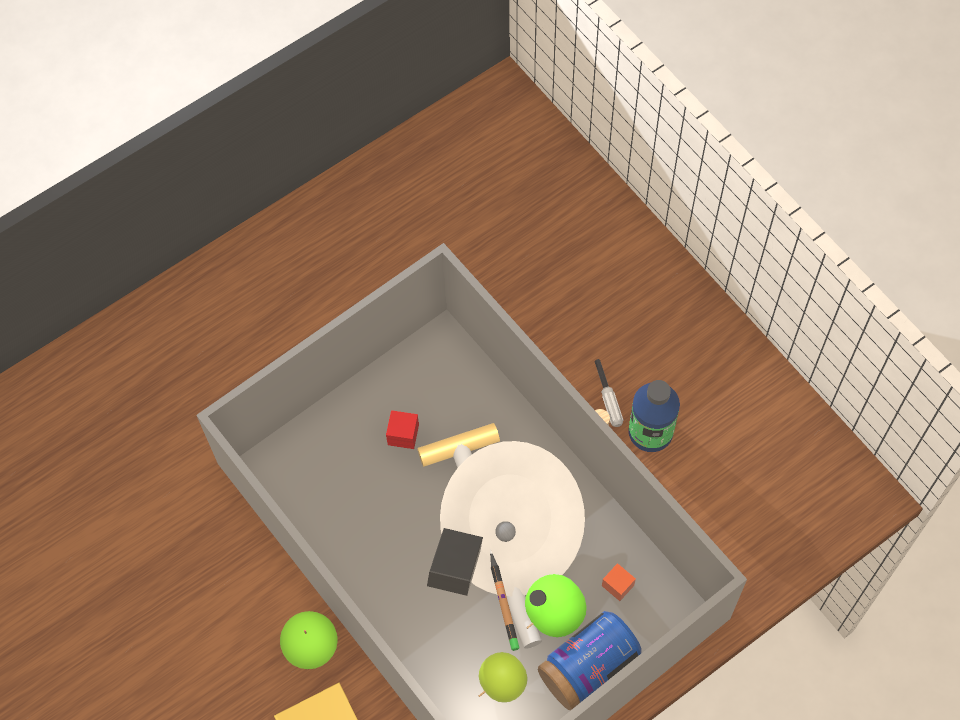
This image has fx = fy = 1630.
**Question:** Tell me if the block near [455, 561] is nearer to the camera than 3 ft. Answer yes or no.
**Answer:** No.

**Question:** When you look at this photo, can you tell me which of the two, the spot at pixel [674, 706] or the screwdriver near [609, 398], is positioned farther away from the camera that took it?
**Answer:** The spot at pixel [674, 706].

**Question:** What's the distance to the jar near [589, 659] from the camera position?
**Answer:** 6.7 ft.

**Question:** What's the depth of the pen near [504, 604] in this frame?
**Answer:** 6.9 ft.

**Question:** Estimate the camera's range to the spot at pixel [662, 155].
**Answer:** 7.4 ft.

